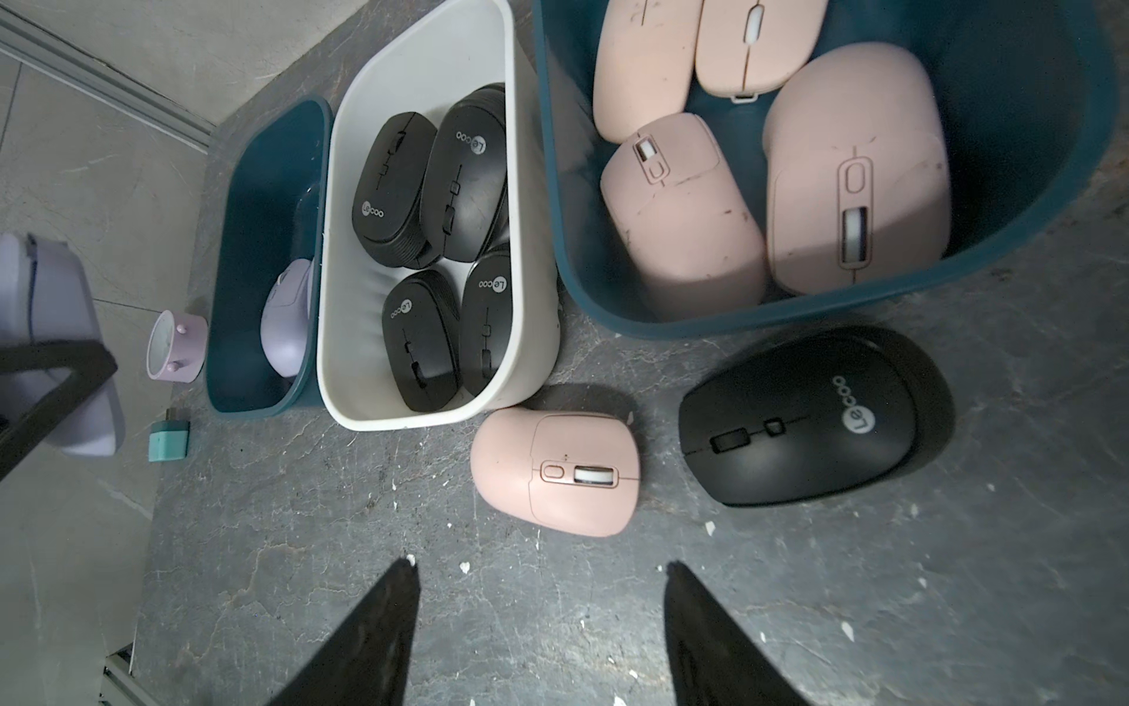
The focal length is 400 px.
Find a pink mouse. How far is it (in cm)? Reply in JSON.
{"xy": [554, 464], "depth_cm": 20.1}
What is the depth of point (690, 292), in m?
0.18
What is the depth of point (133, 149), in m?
0.59
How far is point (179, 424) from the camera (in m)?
0.49
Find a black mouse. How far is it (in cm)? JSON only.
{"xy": [829, 415], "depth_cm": 15.0}
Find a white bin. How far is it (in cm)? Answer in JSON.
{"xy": [456, 52], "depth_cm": 26.9}
